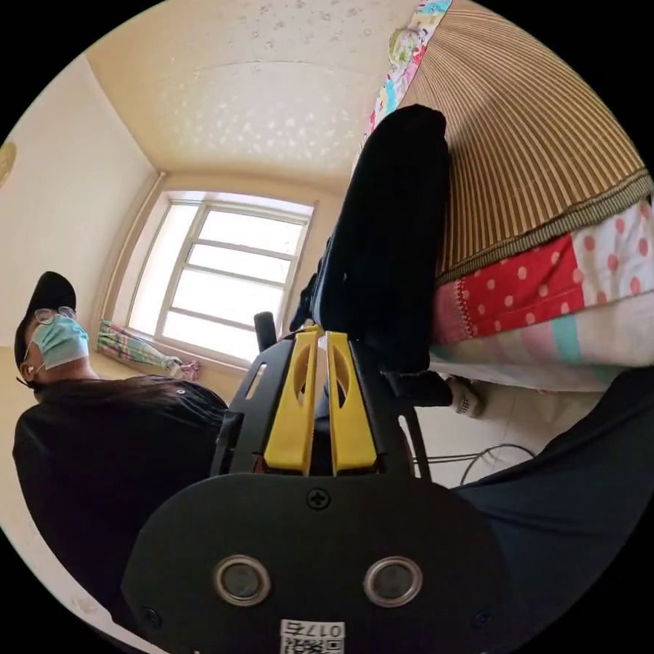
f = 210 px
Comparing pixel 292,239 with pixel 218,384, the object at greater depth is pixel 292,239.
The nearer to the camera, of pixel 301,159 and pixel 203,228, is pixel 301,159.
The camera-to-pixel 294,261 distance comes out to 2.3 meters.
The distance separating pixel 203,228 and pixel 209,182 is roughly 0.6 meters.
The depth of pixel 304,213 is 2.3 meters.
